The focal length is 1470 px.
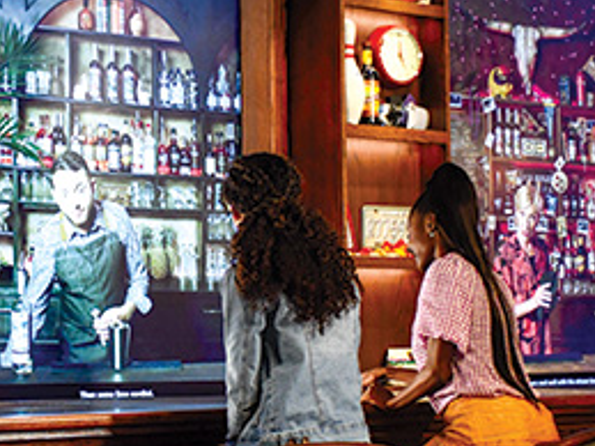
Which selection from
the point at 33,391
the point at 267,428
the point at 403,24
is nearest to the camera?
the point at 267,428

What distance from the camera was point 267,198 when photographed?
3917 mm

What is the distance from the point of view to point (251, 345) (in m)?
3.82

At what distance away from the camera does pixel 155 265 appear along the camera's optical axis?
17.4 ft

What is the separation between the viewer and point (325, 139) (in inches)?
216

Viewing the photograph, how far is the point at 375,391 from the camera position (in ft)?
15.3

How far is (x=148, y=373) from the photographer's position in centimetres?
520

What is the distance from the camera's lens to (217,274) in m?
5.44

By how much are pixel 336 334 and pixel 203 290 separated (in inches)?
62.6

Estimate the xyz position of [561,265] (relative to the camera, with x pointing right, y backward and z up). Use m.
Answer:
(1.13, -6.50, -0.19)

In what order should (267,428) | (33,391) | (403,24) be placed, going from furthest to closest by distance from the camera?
1. (403,24)
2. (33,391)
3. (267,428)

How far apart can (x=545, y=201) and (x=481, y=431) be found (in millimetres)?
2391

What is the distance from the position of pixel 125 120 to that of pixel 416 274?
1377 mm

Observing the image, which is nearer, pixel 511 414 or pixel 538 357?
pixel 511 414

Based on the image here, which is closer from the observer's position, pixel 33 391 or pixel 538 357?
pixel 33 391

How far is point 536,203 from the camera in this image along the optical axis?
645 centimetres

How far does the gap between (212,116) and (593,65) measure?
2.06 meters

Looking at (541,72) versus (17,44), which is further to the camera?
(541,72)

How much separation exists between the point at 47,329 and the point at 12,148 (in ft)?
2.07

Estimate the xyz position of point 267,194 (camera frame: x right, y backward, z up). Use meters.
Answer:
(-0.08, -3.92, 0.08)

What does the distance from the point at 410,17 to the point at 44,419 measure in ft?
8.45

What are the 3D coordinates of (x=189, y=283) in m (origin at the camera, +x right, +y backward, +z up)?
(-0.39, -5.37, -0.22)

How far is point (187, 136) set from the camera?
17.7 feet
